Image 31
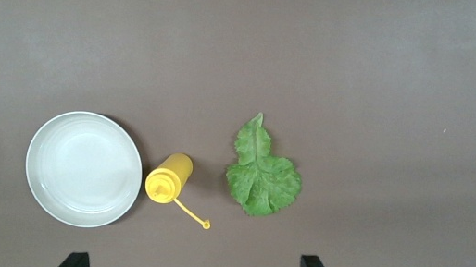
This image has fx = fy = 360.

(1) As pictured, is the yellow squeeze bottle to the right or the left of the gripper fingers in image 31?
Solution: Left.
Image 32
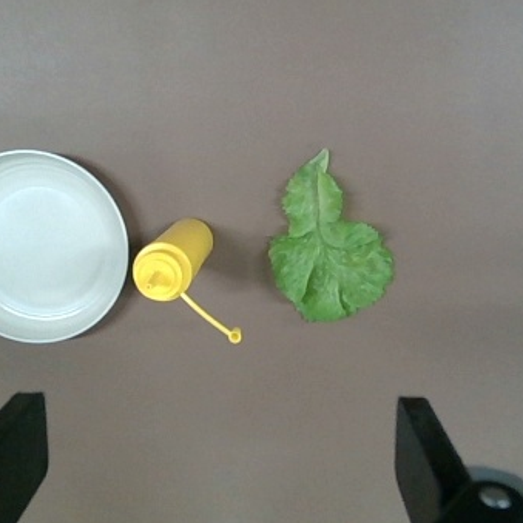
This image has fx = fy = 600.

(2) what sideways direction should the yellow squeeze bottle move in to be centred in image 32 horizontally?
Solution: Right.
